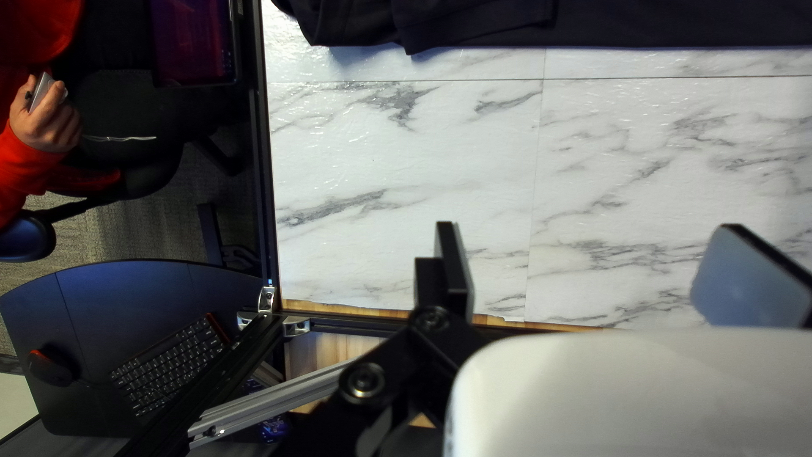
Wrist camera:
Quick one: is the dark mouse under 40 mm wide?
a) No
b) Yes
a)
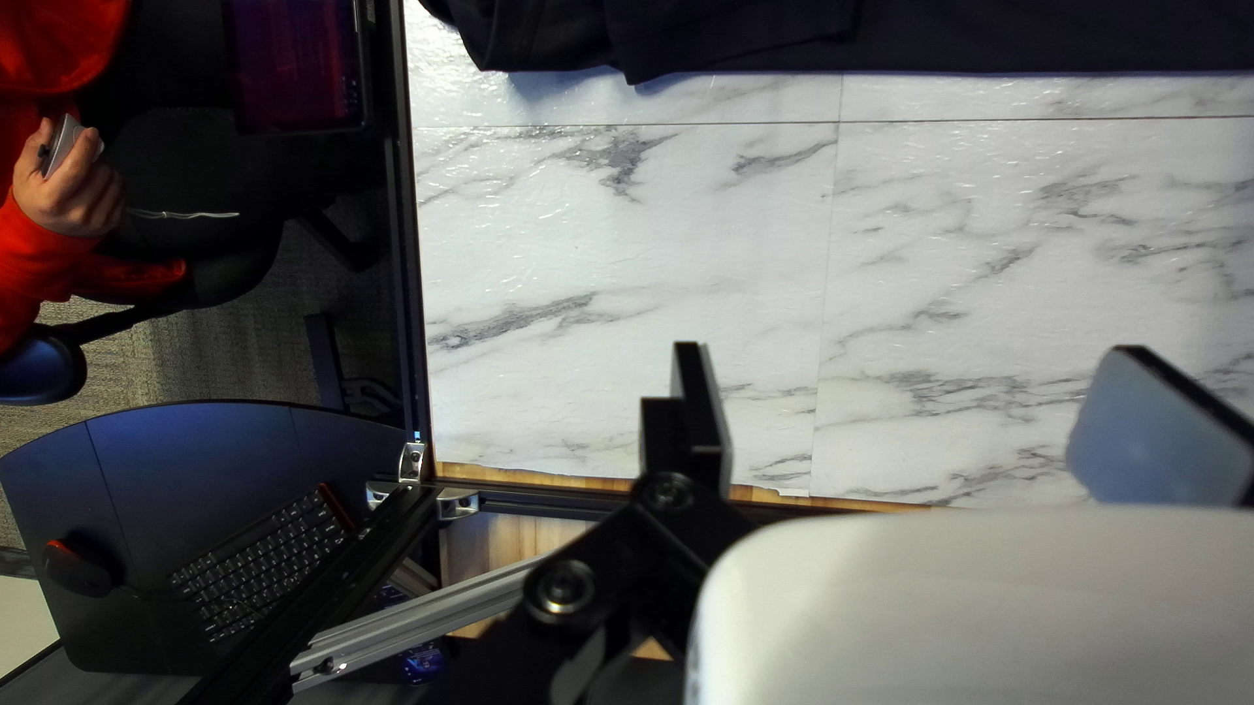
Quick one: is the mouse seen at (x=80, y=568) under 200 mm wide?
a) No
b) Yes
b)
